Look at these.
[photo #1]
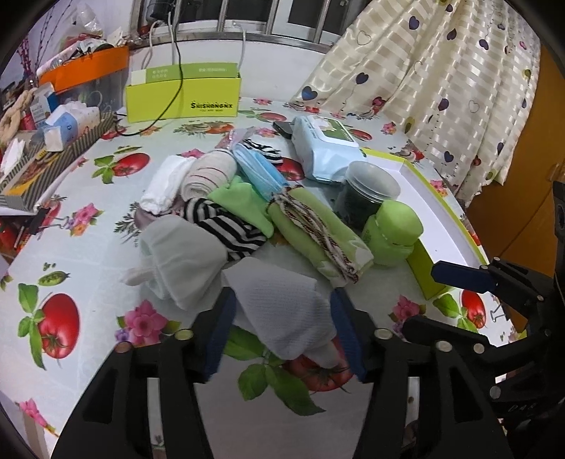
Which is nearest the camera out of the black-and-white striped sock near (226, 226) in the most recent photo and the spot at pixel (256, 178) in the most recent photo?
black-and-white striped sock near (226, 226) in the most recent photo
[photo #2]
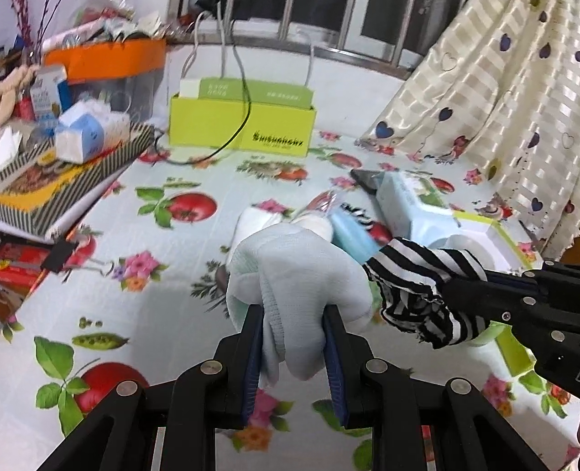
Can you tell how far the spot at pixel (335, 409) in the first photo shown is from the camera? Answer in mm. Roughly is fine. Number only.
121
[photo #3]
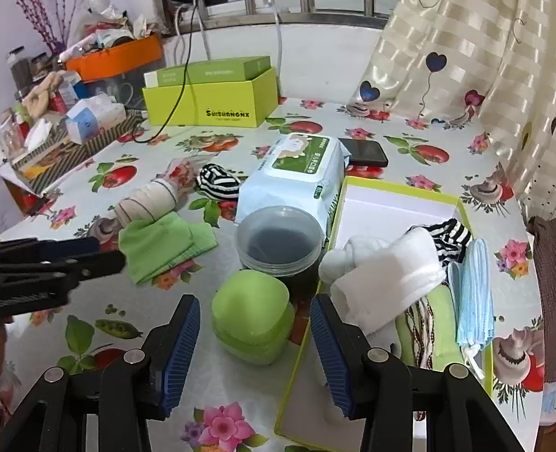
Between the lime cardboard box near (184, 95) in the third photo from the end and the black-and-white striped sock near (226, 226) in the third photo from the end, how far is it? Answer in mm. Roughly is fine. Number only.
384
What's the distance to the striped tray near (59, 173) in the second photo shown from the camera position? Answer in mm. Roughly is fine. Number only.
350
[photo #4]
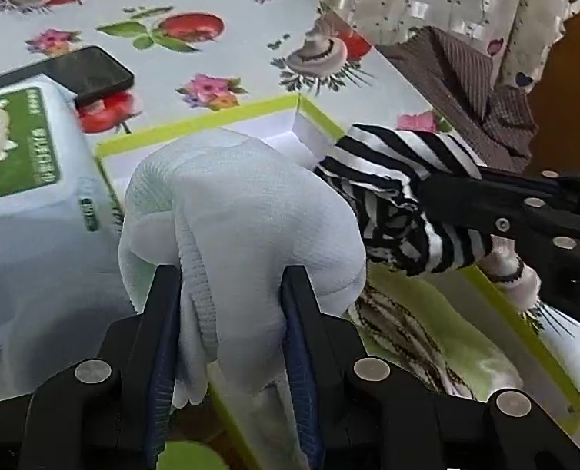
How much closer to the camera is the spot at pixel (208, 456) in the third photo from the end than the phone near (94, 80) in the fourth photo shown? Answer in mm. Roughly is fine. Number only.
295
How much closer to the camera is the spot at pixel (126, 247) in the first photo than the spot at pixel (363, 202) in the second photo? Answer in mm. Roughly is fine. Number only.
254
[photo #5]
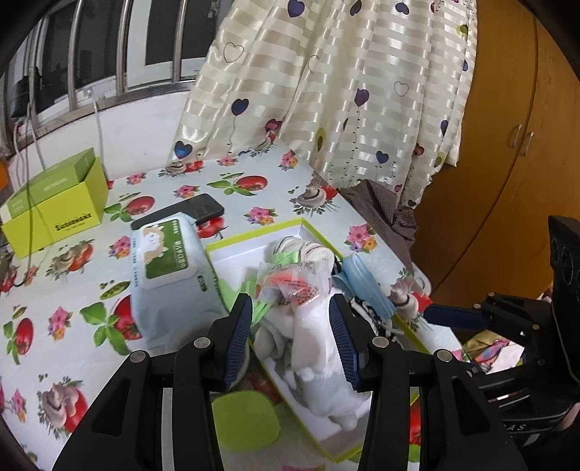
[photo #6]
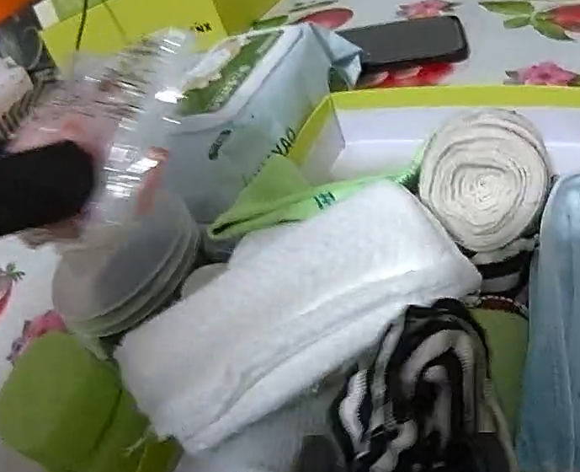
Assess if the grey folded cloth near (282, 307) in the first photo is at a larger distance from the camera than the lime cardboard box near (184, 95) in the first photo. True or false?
False.
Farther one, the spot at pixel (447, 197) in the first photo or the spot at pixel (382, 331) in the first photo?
spot at pixel (447, 197) in the first photo
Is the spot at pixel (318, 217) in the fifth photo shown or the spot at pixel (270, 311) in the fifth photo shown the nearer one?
spot at pixel (270, 311) in the fifth photo shown
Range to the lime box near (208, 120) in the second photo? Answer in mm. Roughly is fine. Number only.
465
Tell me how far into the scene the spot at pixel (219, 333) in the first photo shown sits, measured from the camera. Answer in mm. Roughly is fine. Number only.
85
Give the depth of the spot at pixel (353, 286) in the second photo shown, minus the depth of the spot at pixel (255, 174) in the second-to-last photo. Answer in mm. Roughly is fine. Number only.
-374
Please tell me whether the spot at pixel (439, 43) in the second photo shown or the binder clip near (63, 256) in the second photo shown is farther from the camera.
spot at pixel (439, 43) in the second photo shown
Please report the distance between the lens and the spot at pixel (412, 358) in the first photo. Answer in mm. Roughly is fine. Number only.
62
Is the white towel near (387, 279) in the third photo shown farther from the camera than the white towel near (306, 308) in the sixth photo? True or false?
True.
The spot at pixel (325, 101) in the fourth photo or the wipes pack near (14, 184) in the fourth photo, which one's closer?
wipes pack near (14, 184) in the fourth photo
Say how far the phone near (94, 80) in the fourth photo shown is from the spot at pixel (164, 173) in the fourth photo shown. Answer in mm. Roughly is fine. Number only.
285
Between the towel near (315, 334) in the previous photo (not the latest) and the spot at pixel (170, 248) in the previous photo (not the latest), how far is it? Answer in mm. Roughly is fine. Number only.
169
